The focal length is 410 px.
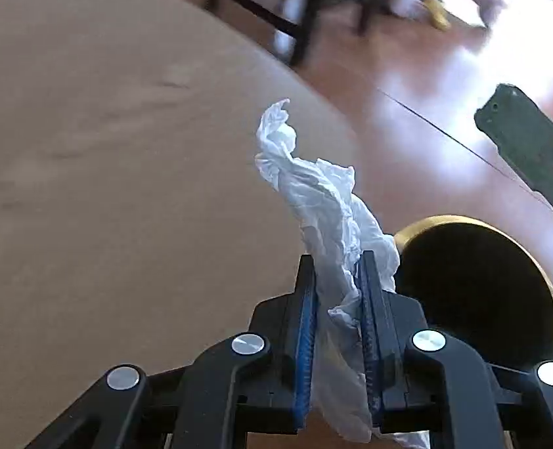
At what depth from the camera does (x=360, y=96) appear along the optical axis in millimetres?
977

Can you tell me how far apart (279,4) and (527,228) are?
1021 millimetres

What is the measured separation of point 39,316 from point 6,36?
0.825 feet

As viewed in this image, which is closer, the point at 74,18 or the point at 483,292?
the point at 74,18

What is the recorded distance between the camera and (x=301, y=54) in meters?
0.98

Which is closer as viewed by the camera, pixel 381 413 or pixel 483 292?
pixel 381 413

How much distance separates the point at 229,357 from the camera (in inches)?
3.03

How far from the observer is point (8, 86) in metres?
0.23

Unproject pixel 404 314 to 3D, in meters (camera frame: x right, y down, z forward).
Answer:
(0.029, 0.021, 0.089)

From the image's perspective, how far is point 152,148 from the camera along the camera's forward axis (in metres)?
0.22

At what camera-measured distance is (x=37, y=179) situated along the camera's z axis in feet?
0.64

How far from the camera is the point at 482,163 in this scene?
910mm

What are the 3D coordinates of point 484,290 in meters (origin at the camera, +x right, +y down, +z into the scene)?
(0.292, 0.103, 0.521)

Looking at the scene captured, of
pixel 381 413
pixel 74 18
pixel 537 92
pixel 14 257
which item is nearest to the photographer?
pixel 381 413

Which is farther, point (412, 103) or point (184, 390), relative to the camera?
point (412, 103)

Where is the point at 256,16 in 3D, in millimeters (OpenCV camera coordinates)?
(-76, -629, 1125)

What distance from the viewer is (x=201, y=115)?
238 mm

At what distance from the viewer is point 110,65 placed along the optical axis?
0.25 meters

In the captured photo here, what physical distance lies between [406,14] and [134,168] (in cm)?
139.3

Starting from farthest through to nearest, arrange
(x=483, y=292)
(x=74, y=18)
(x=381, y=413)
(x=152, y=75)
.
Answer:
(x=483, y=292) > (x=74, y=18) > (x=152, y=75) > (x=381, y=413)

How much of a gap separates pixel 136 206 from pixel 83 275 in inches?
1.79

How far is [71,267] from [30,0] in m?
0.29

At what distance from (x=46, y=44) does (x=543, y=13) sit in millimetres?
2571
